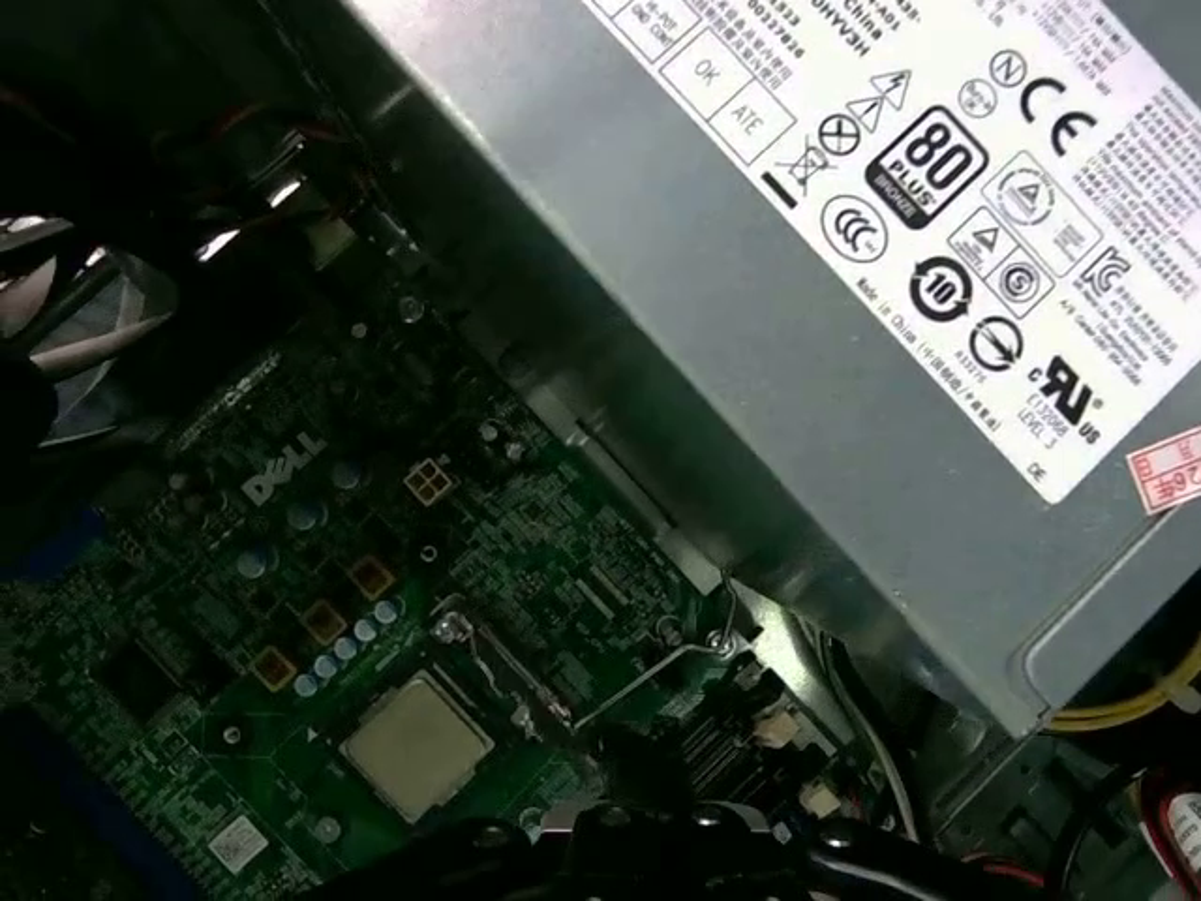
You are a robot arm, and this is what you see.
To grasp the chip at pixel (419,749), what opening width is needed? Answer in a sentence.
I'd estimate 3.2 centimeters.

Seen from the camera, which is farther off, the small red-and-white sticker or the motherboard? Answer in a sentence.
That would be the motherboard.

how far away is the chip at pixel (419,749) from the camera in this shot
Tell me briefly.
20.6 centimeters from the camera.

